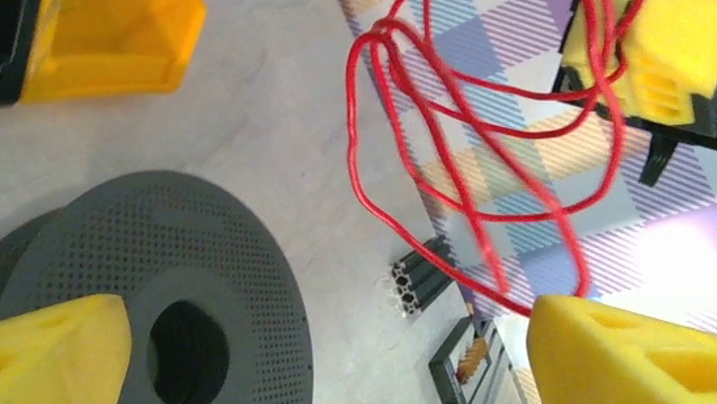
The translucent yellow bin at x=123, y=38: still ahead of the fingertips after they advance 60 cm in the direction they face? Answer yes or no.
no
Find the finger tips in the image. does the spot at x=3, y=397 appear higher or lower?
lower
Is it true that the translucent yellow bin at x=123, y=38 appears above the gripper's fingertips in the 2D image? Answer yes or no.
yes
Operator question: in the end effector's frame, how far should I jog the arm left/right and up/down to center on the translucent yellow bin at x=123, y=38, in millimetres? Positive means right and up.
[-150, -35]
